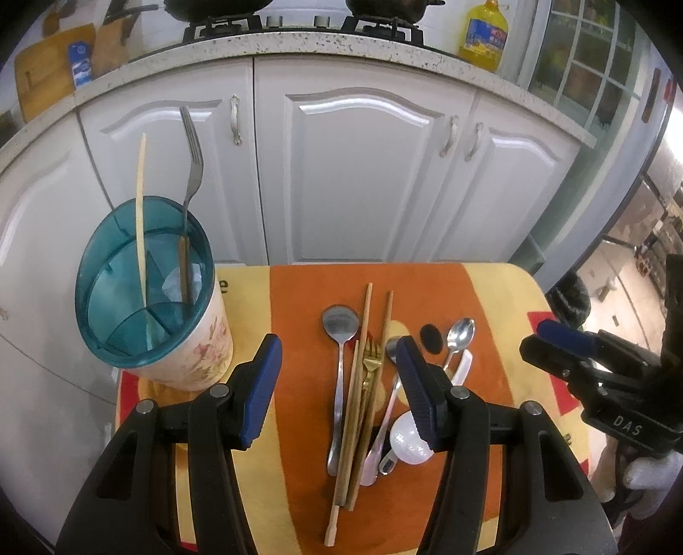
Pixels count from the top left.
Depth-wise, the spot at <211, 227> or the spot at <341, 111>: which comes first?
spot at <341, 111>
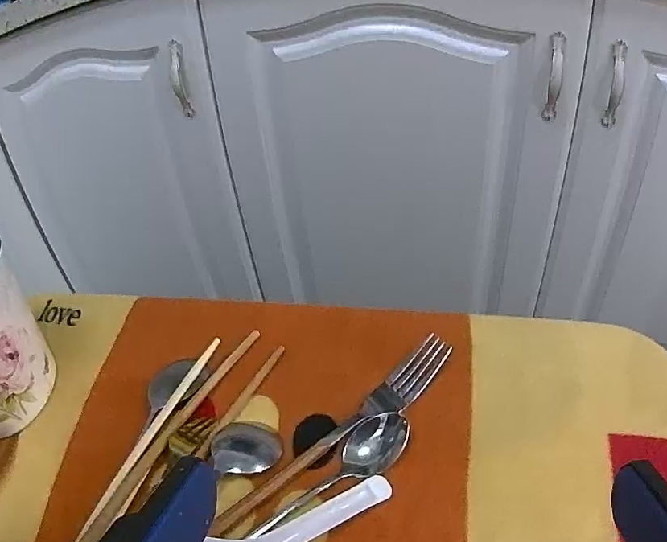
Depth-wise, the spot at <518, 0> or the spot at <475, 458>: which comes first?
spot at <475, 458>
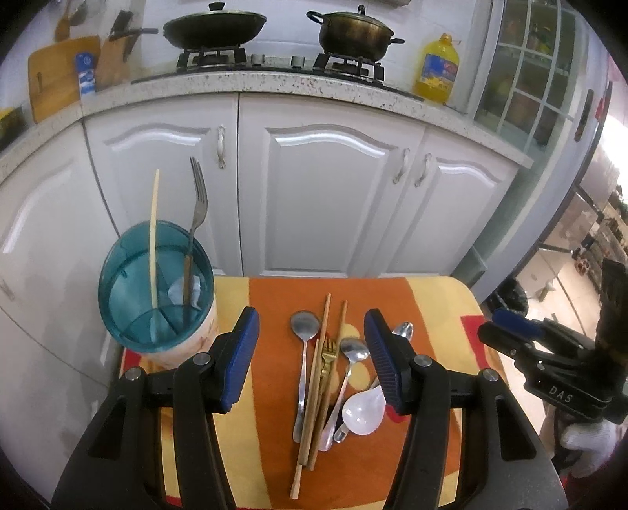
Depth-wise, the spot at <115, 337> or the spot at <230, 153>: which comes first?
spot at <115, 337>
